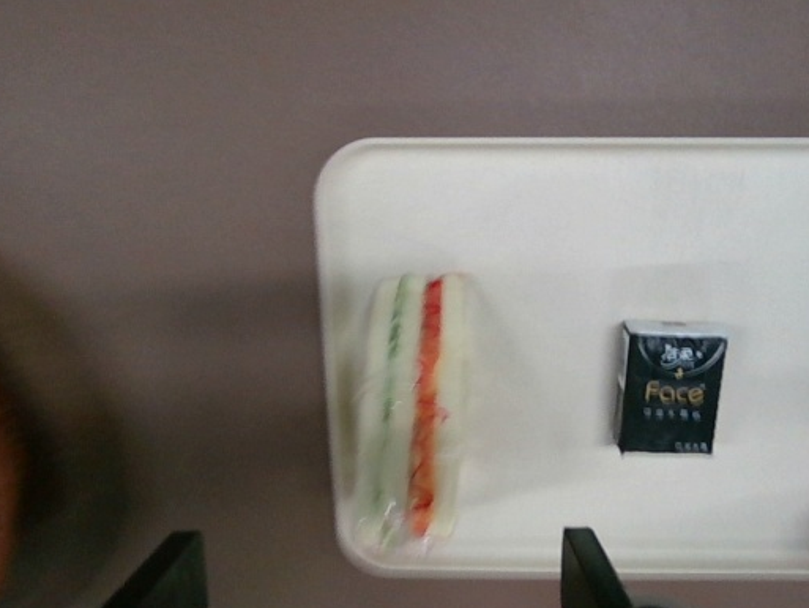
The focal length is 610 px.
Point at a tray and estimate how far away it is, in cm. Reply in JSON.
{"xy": [775, 232], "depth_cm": 33.3}
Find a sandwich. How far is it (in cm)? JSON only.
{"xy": [412, 408], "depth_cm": 34.0}
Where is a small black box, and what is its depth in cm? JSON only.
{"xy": [672, 387], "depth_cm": 33.3}
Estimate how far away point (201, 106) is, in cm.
32.4
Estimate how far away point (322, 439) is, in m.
0.37
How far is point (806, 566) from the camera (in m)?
0.39
